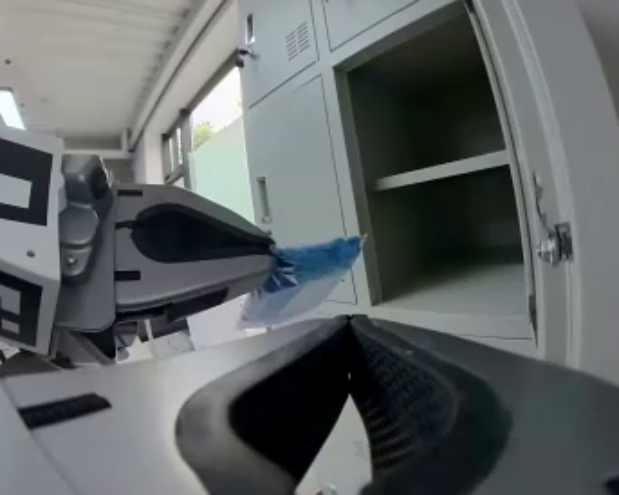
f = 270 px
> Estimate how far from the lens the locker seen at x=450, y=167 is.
About 34.7 cm.
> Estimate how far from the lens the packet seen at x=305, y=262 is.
About 20.4 cm.
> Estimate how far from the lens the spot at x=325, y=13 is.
About 38.1 cm.
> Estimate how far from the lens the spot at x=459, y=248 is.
About 70.0 cm.
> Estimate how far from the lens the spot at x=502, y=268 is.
About 45.9 cm.
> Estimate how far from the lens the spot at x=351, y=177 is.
About 42.7 cm.
